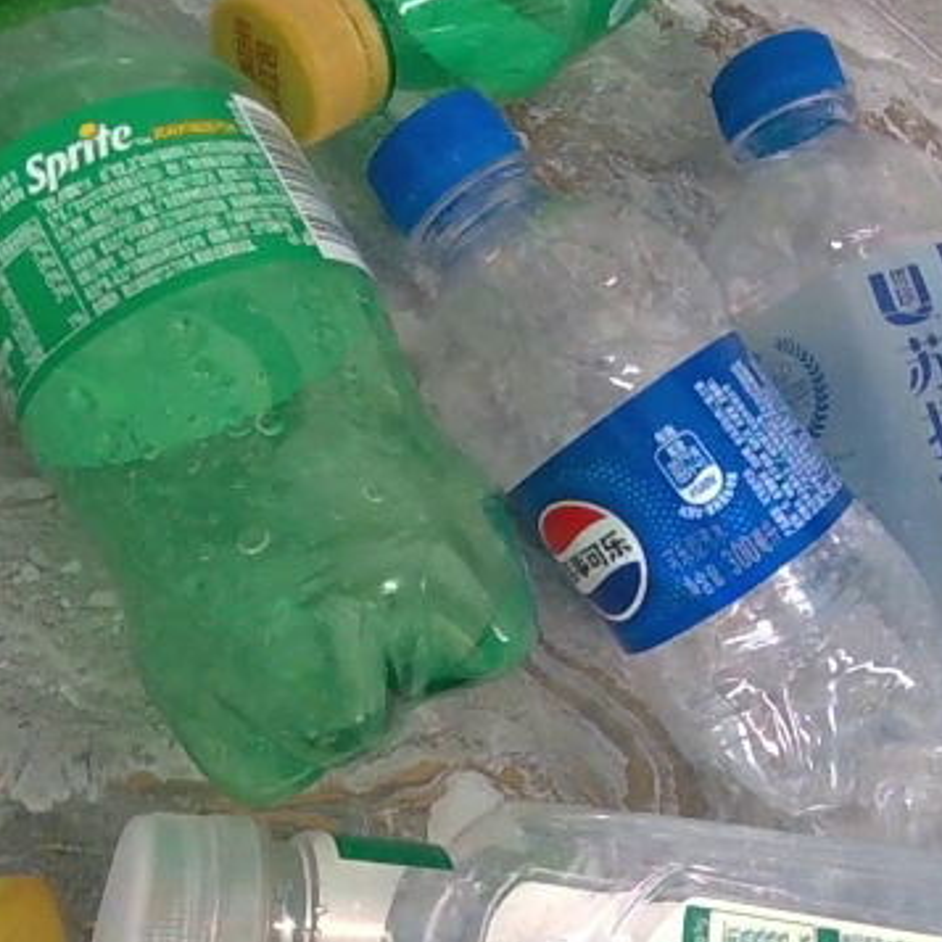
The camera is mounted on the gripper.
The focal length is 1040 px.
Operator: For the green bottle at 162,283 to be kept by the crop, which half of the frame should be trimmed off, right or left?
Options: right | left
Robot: right
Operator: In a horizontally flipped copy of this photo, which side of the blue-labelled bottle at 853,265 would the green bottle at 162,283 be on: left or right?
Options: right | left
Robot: right
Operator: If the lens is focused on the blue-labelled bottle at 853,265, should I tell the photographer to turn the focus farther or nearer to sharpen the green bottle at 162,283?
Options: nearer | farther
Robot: nearer
